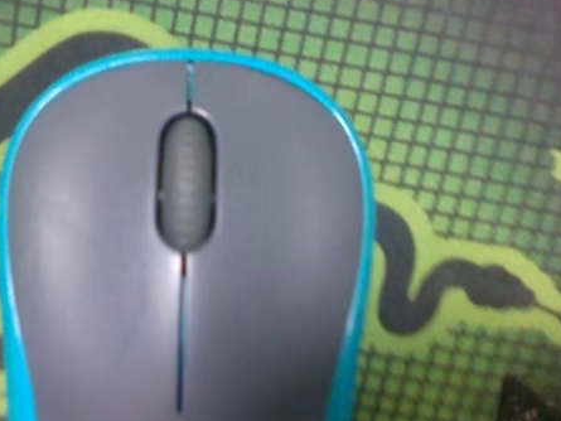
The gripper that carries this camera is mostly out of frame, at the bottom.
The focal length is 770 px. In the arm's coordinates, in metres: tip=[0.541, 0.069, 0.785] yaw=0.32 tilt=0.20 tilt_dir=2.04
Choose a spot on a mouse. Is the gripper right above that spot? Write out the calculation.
Mouse: pixel (185, 222)
Spot straight below the gripper: (188, 415)
Error right in the picture ≈ -0.001 m
Error up in the picture ≈ 0.033 m
Picture right, in the arm's axes = (cos(yaw), sin(yaw)) = (cos(0.32), sin(0.32)) = (0.949, 0.315)
Picture up, in the arm's axes = (-sin(yaw), cos(yaw)) = (-0.315, 0.949)
Move = error right * picture right + error up * picture up = -0.001 * (0.949, 0.315) + 0.033 * (-0.315, 0.949) = (-0.011, 0.031) m
Target = tip + move = (0.541, 0.069) + (-0.011, 0.031) = (0.530, 0.100) m
Distance to move = sqrt((-0.011)^2 + 0.031^2) = 0.033 m
Lined up (within 0.02 m)? 0.033 >= 0.02, so no
